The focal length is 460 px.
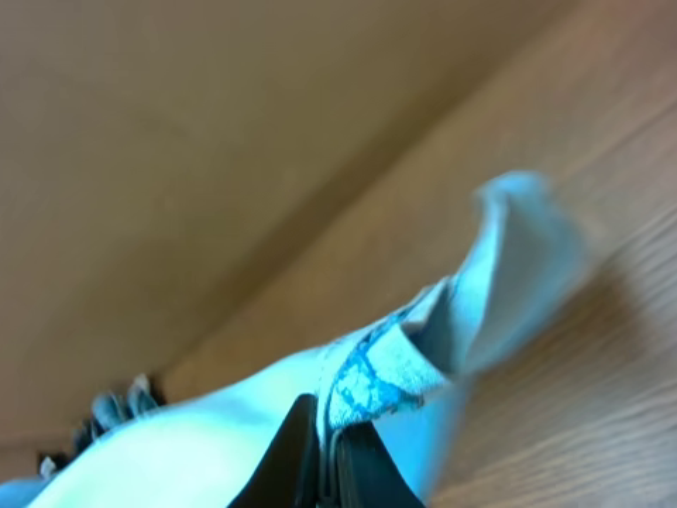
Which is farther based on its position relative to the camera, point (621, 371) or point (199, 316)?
point (199, 316)

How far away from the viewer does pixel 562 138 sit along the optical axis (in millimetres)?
509

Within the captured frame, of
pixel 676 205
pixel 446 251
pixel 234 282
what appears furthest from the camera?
pixel 234 282

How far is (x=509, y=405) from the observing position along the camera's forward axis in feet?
1.59

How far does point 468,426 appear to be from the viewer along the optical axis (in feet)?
1.66

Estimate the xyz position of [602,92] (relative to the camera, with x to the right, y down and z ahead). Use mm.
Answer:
(282, -173, 492)

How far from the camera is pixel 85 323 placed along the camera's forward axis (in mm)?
644

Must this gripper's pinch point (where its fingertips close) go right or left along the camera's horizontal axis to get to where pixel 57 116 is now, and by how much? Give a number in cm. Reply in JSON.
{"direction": "left", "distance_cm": 24.4}

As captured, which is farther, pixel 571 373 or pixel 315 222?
pixel 315 222

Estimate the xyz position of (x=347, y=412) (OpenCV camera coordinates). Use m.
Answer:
(0.002, 0.027, 0.079)

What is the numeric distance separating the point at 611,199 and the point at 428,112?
0.729ft

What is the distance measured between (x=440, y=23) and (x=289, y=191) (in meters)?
0.25

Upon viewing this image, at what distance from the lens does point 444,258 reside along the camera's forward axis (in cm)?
56.8

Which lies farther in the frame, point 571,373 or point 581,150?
point 581,150

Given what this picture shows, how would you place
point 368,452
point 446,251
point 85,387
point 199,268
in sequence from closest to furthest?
point 368,452 → point 446,251 → point 199,268 → point 85,387

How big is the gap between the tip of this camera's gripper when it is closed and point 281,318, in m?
0.64

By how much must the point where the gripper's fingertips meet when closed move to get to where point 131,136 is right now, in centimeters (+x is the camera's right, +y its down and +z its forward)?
(-19.6, -14.8, 33.7)

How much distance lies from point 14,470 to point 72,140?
0.89 metres

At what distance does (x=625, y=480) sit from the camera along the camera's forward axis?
0.41 meters

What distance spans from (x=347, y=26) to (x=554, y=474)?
0.47 m

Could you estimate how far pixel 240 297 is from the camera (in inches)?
28.88

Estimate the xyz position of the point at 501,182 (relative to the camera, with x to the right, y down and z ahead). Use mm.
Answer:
(191, -84, 541)

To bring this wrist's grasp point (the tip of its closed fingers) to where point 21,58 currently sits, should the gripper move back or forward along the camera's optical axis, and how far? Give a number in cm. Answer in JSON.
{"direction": "forward", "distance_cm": 25.1}

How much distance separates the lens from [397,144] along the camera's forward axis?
580 mm

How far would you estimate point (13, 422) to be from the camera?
0.80 m

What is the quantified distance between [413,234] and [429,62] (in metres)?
0.21

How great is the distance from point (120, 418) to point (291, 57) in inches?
28.08
